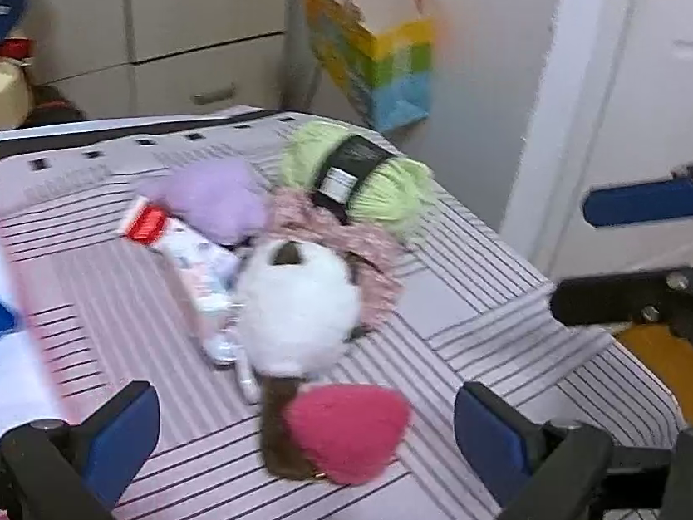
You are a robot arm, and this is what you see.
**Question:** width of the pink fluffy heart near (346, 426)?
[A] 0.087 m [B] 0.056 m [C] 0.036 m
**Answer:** B

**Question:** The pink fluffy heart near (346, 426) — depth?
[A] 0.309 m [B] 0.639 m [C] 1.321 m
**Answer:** A

